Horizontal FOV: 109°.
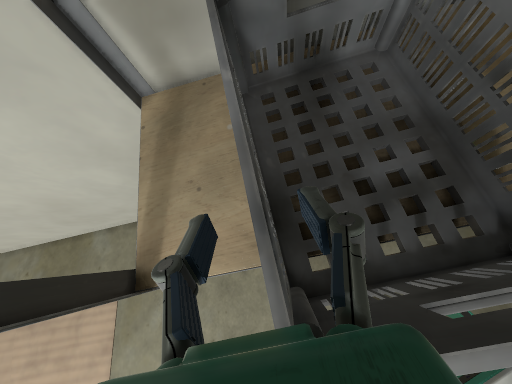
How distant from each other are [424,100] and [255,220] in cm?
35.9

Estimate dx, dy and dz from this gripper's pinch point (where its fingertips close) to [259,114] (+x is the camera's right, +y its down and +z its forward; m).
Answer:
(0.007, -0.165, 0.219)

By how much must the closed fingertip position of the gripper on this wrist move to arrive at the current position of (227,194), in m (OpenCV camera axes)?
(-0.049, -0.016, 0.191)

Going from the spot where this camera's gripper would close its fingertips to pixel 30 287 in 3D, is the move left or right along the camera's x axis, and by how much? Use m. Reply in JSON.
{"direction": "left", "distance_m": 0.218}

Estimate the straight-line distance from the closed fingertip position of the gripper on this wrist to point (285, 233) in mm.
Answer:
155

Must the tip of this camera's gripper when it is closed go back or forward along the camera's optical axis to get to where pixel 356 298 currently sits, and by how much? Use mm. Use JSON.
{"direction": "back", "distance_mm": 67}

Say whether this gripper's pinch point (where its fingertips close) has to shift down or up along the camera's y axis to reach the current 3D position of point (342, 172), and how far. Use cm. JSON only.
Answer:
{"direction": "up", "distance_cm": 5.0}

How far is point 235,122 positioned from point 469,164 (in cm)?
32.8

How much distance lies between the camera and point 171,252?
0.300m

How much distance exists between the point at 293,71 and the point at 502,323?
0.404m

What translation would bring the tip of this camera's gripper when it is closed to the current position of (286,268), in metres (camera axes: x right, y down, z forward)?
(0.042, 0.085, 0.128)

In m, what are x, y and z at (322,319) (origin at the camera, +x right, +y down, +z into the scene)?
(0.057, 0.110, 0.158)

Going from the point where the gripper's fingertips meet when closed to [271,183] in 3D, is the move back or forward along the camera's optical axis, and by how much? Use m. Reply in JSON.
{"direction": "forward", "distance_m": 0.172}

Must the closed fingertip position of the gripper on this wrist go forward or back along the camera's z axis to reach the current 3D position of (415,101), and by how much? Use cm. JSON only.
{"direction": "forward", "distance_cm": 17.7}

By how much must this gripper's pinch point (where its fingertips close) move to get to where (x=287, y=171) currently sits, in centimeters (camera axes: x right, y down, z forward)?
(5.2, -5.4, 17.6)

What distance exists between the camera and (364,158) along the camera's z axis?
0.286 meters

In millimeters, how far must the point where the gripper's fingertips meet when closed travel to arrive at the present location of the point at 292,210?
163

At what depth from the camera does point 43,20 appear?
0.288m

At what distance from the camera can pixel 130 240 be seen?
1250mm

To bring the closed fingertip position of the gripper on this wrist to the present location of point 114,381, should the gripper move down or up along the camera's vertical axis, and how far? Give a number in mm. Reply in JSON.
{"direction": "down", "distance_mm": 21}
